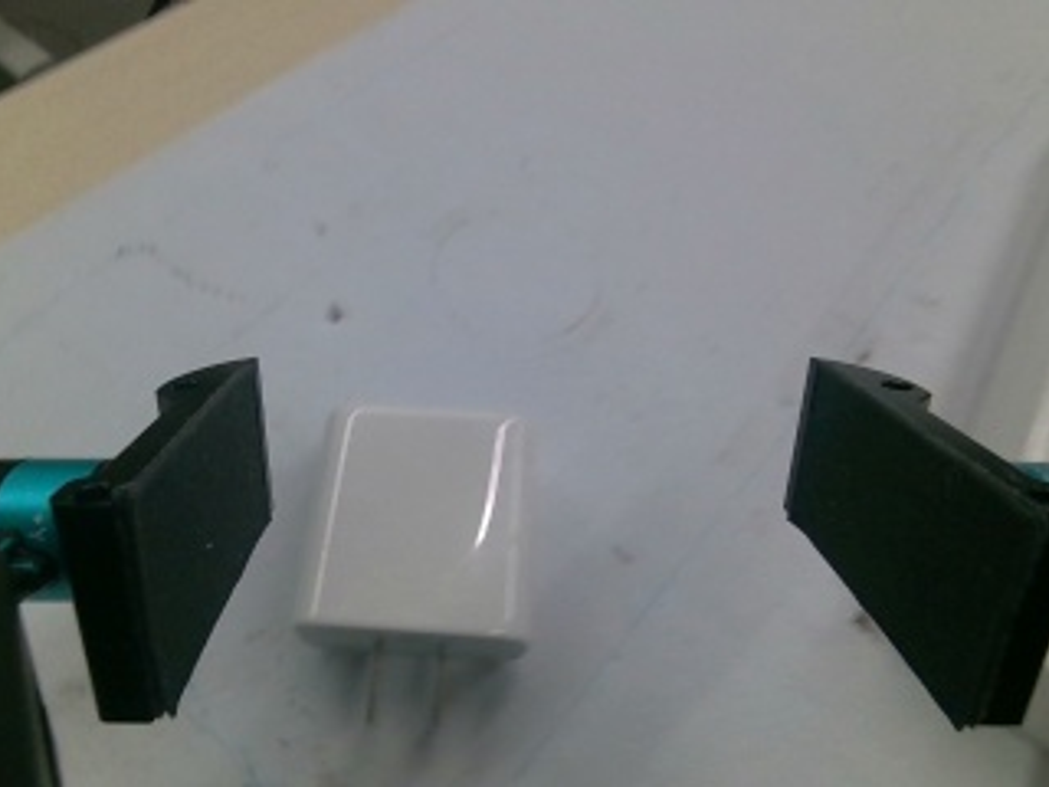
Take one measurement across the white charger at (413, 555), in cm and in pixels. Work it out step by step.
Actual span ≈ 4.9 cm
Endpoints: (413, 411), (413, 650)
Span in the image = 650 - 411 = 239 px
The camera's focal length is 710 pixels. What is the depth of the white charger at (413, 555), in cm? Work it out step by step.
Distance = focal length · actual span / span in the image = 710 · 4.9 / 239 = 14.6 cm
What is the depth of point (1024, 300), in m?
0.20
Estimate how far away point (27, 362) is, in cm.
17.3
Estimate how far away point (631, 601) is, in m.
0.15
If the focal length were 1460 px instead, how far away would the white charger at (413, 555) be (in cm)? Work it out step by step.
Distance = focal length · actual span / span in the image = 1460 · 4.9 / 239 = 29.9 cm
